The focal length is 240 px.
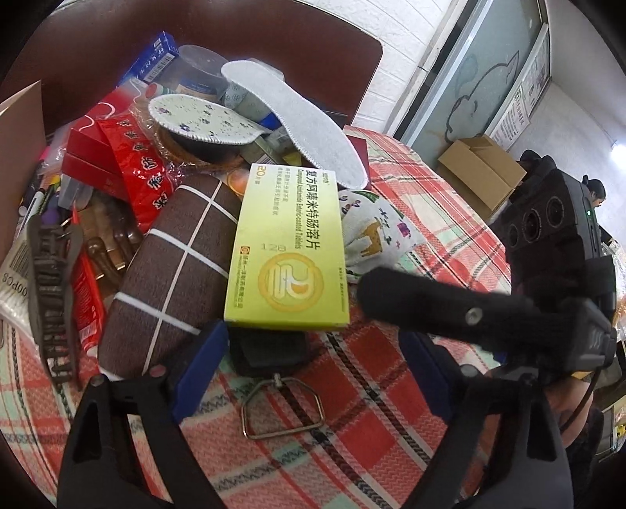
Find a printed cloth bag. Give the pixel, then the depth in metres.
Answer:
[376, 231], 0.169 metres

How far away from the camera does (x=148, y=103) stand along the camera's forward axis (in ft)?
0.443

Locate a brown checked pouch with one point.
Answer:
(172,274)

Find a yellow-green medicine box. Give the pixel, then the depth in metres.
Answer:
[288,251], 0.137 metres

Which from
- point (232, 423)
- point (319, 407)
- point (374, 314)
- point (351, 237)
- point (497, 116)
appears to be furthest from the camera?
point (497, 116)

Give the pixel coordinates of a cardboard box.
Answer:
(20, 157)

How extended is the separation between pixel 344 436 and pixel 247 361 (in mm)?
79

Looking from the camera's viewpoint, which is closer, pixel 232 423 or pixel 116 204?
pixel 232 423

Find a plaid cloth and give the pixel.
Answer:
[372, 411]

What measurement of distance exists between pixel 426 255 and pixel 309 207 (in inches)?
7.47

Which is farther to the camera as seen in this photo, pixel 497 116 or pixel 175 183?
pixel 497 116

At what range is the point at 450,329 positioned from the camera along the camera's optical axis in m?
0.065

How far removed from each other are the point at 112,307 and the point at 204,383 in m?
0.059

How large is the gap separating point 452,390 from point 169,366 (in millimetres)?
101

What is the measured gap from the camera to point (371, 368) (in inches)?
6.31

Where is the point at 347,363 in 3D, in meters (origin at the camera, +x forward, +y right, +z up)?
(0.158, 0.024, -0.077)

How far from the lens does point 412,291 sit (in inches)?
2.85

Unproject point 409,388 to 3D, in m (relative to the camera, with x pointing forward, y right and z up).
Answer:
(0.155, 0.075, -0.103)

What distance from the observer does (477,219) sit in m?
0.442

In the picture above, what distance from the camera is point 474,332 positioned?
0.061m

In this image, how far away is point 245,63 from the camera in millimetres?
212

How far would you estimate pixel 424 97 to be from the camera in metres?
0.612
